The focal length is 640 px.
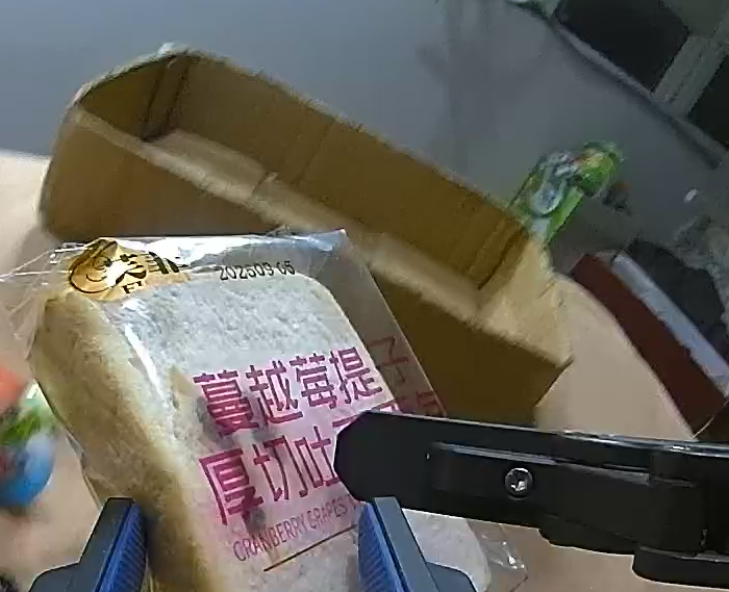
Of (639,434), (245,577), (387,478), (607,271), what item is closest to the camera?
(245,577)

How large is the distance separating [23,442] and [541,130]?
3.156ft

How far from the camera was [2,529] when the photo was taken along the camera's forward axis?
0.162 meters

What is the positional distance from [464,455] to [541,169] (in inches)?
38.61

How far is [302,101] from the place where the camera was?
400 mm

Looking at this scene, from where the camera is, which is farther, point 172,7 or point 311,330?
point 172,7

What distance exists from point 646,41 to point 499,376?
209.2 cm

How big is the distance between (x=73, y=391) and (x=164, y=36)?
0.669 metres

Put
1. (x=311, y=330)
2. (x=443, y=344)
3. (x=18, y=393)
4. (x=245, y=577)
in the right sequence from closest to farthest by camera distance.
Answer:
(x=245, y=577)
(x=311, y=330)
(x=18, y=393)
(x=443, y=344)

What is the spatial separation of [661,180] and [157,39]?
0.966 m

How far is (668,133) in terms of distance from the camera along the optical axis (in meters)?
1.086

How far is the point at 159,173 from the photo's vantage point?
248 millimetres

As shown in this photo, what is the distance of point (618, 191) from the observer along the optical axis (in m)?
1.053

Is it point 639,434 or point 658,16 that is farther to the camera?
point 658,16

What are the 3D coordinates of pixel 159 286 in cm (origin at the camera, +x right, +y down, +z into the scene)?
(-4.1, -0.2, 12.5)

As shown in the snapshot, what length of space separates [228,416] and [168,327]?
21mm

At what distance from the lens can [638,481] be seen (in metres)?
0.092

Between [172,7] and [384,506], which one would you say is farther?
[172,7]

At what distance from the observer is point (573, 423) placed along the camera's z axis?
1.274 ft

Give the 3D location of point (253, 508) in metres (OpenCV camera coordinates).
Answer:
(-0.019, 0.038, 0.110)

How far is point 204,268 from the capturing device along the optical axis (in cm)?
13.5

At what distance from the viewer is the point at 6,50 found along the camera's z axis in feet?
1.979

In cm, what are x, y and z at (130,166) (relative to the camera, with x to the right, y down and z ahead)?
(-9.5, -5.5, 25.0)
